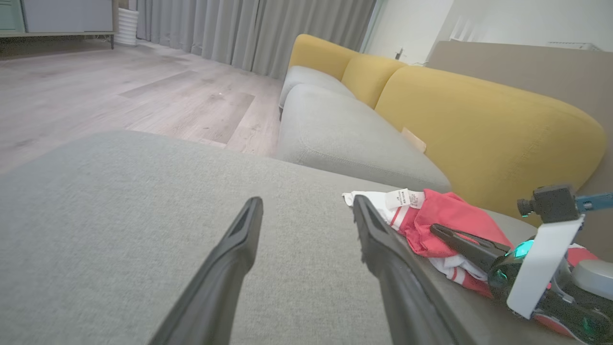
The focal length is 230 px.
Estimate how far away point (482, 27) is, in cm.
159.6
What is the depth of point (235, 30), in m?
3.18
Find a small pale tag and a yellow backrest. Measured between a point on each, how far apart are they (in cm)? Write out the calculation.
Small pale tag: at (403, 197), depth ~ 33.7 cm
Yellow backrest: at (514, 142), depth ~ 66.1 cm
Gap across the image ~ 48.7 cm
Depth gap = 66.1 - 33.7 = 32.4 cm
Distance = sqrt(gap across the image**2 + depth gap**2) = sqrt(48.7**2 + 32.4**2) = 58.5 cm
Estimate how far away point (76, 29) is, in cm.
175.5
